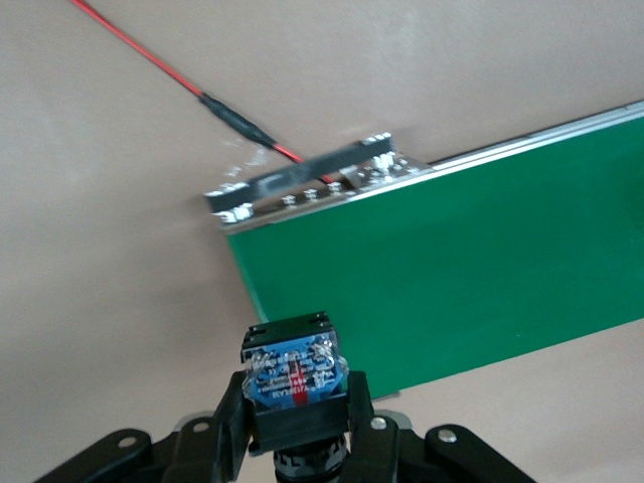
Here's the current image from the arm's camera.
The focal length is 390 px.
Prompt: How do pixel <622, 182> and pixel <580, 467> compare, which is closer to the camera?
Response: Pixel <622, 182>.

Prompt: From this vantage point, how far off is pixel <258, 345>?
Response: Approx. 13.6 cm.

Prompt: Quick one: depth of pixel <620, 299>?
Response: Approx. 27.3 cm.

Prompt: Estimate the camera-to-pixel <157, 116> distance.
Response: Approx. 26.9 cm.

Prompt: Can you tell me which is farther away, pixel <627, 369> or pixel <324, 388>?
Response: Pixel <627, 369>.

